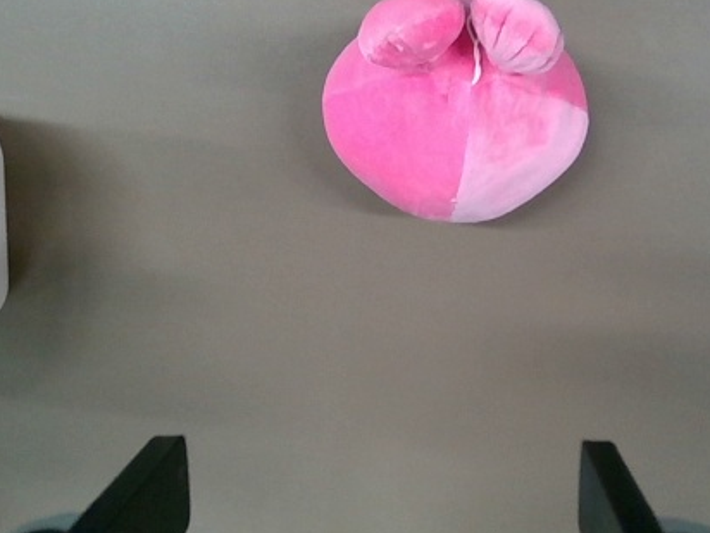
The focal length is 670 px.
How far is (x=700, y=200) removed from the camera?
516mm

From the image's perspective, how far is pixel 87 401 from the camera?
652 mm

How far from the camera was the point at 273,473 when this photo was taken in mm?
646

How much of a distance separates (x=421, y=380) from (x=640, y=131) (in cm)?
28.3

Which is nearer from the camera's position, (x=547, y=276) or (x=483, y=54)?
(x=483, y=54)

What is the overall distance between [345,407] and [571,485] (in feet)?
0.71

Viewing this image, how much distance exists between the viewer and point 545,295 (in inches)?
22.01

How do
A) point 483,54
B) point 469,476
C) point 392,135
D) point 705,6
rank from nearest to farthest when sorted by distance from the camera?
point 483,54
point 392,135
point 705,6
point 469,476

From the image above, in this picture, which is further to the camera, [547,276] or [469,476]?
[469,476]

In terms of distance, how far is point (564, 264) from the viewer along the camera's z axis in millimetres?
549

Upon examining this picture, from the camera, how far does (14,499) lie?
2.278 feet

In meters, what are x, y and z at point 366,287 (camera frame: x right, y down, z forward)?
(0.011, 0.017, 0.581)

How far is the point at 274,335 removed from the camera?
606 mm

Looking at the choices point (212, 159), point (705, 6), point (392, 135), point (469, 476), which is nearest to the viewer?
point (392, 135)

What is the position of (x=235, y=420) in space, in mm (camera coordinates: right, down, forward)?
(-107, 138, 636)

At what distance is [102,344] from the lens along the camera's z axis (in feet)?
2.08

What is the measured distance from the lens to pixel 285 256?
0.58 metres

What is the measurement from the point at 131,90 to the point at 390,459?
392 mm

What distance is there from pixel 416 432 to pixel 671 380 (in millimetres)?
230

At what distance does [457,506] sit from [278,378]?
0.20 meters

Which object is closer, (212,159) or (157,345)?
(212,159)

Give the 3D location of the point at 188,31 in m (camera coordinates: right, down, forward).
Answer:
(-0.133, -0.189, 0.542)

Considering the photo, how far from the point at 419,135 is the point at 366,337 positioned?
23.9 cm
